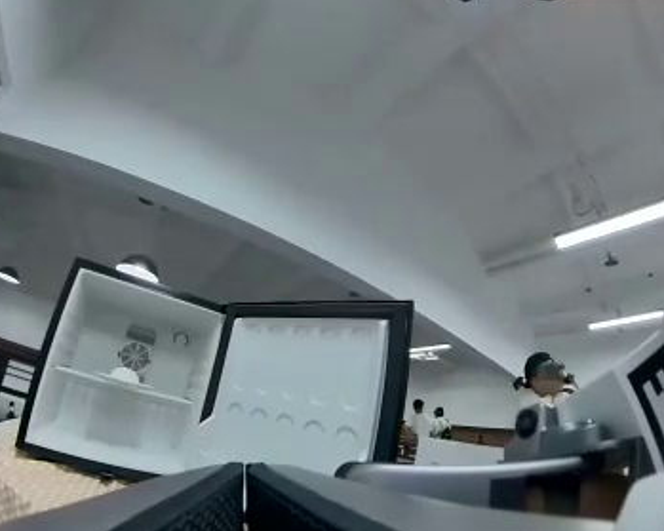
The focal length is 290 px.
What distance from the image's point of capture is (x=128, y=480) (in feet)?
1.31

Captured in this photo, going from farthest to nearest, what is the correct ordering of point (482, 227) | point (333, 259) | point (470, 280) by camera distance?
point (470, 280), point (482, 227), point (333, 259)

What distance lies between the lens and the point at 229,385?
0.55 metres

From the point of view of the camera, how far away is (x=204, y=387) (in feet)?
1.91

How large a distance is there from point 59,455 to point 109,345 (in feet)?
1.15

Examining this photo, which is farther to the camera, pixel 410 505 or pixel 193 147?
pixel 193 147

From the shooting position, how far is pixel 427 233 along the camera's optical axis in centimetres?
322.6

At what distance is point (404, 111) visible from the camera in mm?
2324

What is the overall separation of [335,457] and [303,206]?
2015mm

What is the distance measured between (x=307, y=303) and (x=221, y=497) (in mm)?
529

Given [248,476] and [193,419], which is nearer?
[248,476]

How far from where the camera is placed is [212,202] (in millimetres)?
1741

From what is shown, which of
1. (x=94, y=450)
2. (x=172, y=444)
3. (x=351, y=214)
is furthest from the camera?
(x=351, y=214)

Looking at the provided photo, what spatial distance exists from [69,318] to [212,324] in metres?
0.37

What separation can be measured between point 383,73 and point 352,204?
104.1cm

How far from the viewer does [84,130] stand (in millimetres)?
1333

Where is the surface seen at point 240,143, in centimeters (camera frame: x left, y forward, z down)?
(62.2, 204.5, -92.4)

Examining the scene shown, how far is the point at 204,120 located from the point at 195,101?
0.611 feet

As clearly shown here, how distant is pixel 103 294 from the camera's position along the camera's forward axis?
23.51 inches

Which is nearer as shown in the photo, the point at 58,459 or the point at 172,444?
the point at 58,459

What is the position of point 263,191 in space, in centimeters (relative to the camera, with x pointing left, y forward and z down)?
(46.8, 205.5, -54.5)

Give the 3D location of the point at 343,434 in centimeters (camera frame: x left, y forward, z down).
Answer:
(-3.3, 44.5, 28.1)

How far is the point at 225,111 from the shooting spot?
2019 millimetres
